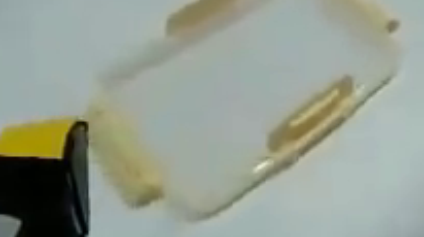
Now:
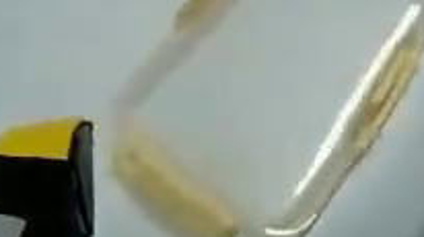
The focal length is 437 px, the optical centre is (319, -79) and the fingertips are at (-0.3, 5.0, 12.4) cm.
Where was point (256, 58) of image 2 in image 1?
[221, 71]
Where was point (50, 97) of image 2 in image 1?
[46, 66]
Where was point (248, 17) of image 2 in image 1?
[226, 38]
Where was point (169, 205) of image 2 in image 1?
[115, 158]
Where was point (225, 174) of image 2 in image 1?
[169, 151]
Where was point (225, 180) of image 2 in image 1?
[166, 155]
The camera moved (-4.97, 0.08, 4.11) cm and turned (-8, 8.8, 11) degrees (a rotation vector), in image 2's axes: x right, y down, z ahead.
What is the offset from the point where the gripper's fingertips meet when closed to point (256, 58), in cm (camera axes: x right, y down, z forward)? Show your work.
In image 1: (221, 71)
Lens distortion: large, but it mostly cancels out here
Without the rotation = (221, 71) rotated by (8, -8.8, -11) degrees = (179, 33)
Disparity in x = 179 - 256 = -77 px
Pixels from centre = 179 - 319 = -140 px
Depth = (focal length × move right - pixels from centre × move ahead) / disparity = (437 × (-4.97) - (-140) × 4.11) / (-77) = (-2171.89 - (-575.4)) / (-77) = -1596.49 / (-77) = 20.7 cm
Right of the camera ≈ -3.2 cm
Down from the camera ≈ 6.8 cm
From the fingertips = (right, down, depth) - fingertips = (-3.2, 6.8, 20.7) - (-0.3, 5.0, 12.4) = (-2.9, 1.8, 8.3) cm
Between the fingers? no
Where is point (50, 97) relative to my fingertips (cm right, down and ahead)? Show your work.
In image 1: (46, 66)
Lens distortion: too large to triangulate
Depth by eye ≈ 17.7 cm
Right of the camera ≈ -13.6 cm
Down from the camera ≈ 8.9 cm
From the fingertips = (right, down, depth) - fingertips = (-13.6, 8.9, 17.7) - (-0.3, 5.0, 12.4) = (-13.3, 3.9, 5.3) cm
Between the fingers? no
